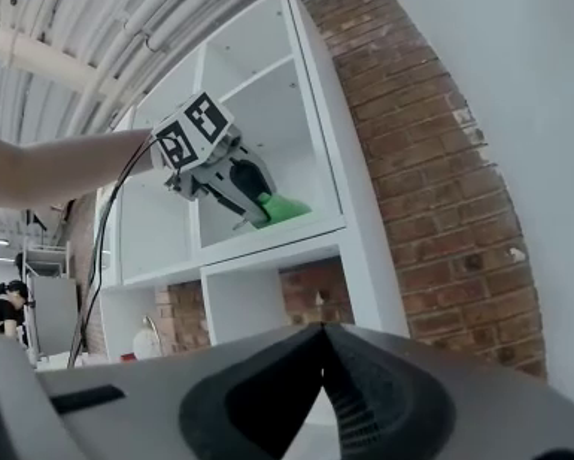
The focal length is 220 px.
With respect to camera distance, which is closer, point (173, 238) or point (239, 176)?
point (239, 176)

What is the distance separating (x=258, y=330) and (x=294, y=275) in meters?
0.220

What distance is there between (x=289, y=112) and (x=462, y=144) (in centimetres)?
43.4

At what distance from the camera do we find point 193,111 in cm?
23.7

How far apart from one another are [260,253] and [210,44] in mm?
650

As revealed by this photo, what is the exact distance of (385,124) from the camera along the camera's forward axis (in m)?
0.538

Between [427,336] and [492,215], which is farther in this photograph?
[427,336]

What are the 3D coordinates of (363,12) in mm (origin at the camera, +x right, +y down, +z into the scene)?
(257, -822, 603)

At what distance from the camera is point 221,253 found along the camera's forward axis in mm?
378

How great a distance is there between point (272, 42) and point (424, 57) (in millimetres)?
467

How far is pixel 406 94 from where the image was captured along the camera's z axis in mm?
508

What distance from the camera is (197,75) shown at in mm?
519

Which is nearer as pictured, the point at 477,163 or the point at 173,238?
the point at 477,163

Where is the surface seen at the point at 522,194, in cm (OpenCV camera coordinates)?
(46.4, -6.3, 30.0)

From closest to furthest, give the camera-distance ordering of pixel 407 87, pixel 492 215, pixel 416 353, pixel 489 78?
pixel 416 353
pixel 489 78
pixel 492 215
pixel 407 87

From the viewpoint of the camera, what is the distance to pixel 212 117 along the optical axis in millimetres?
259

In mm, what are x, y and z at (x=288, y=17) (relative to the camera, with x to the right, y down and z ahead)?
(-14, -454, 371)

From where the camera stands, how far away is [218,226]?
0.459m

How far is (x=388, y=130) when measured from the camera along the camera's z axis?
53.3 cm

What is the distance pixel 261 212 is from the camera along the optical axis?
336 millimetres

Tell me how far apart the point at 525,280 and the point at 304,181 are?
0.589 metres

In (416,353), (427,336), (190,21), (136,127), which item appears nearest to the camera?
(416,353)

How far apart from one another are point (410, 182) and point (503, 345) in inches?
17.76
